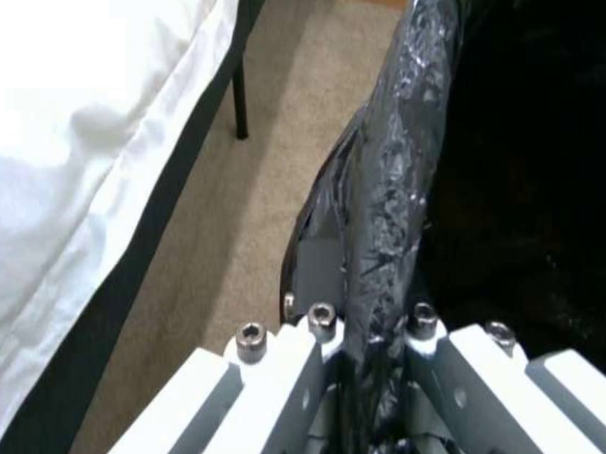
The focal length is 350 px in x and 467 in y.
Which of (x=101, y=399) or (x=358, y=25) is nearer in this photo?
(x=101, y=399)

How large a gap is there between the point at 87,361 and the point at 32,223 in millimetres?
161

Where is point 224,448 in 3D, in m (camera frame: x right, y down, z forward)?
(-0.014, 0.030, 0.063)

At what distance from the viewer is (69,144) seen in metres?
0.173

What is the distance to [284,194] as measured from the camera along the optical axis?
72.7 cm

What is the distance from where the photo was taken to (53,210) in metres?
0.171

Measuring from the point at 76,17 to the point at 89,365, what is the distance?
0.697 feet

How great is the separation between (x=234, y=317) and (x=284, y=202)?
0.208 m

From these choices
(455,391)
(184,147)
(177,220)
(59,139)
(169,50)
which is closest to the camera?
(455,391)

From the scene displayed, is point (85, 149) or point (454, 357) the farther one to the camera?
point (85, 149)

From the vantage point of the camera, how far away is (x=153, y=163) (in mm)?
264

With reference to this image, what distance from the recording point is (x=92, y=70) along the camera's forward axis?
17.9cm

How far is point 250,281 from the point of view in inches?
24.61

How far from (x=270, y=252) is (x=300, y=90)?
15.05 inches

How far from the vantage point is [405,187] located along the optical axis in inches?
3.63

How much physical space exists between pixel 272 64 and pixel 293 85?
8.6 centimetres

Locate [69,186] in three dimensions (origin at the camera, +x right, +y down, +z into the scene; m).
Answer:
(-0.115, -0.015, 0.179)

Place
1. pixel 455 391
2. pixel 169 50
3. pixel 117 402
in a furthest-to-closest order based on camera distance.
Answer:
pixel 117 402, pixel 169 50, pixel 455 391

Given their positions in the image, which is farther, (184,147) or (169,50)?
(184,147)

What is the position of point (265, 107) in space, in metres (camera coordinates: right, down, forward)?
(-0.088, -0.215, 0.854)

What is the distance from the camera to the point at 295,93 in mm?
892

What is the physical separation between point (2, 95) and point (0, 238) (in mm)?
42

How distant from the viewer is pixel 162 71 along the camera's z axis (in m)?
0.246
